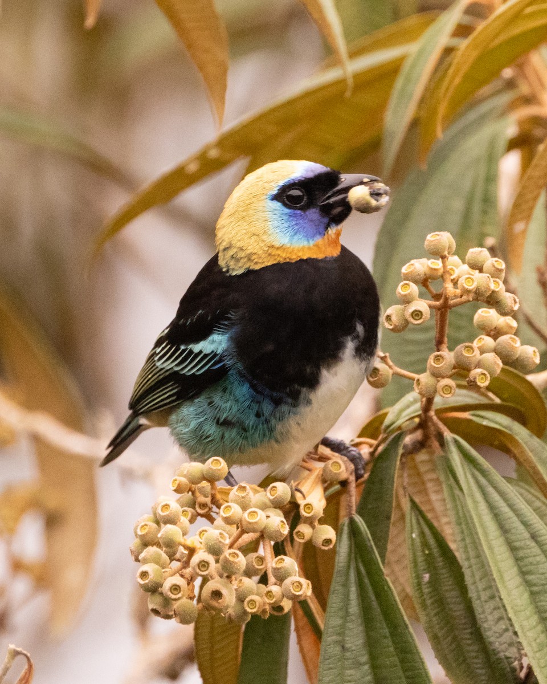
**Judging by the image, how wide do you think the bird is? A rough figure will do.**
Somewhere near 56 mm.

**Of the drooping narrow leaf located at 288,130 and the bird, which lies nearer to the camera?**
The bird is closest.

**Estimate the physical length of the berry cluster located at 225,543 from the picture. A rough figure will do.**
Around 53 mm, longest side.

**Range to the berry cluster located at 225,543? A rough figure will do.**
It's about 310 mm away.

